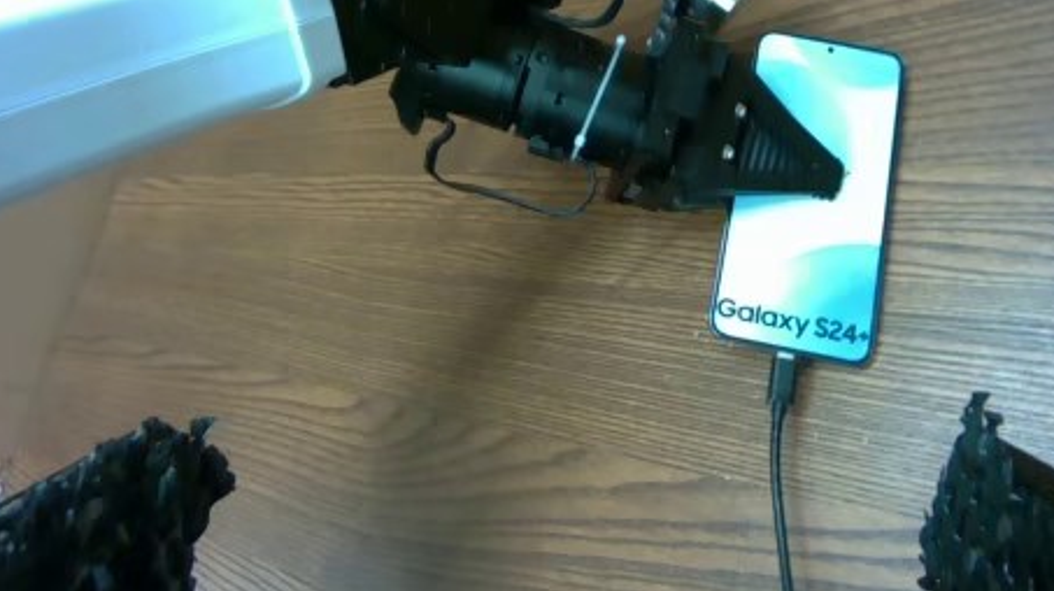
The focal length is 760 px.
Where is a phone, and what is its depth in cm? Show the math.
Location: (796, 305)
Endpoints: (788, 350), (843, 45)
Size in the image = sqrt((843 - 788)**2 + (350 - 45)**2) = 310 px
Real size ~ 16.0 cm
Depth = focal length * real size / size in the image = 760 * 16.0 / 310 = 39.2 cm
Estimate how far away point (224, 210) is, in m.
0.688
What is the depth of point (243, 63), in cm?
24.6
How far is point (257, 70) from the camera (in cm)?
25.0
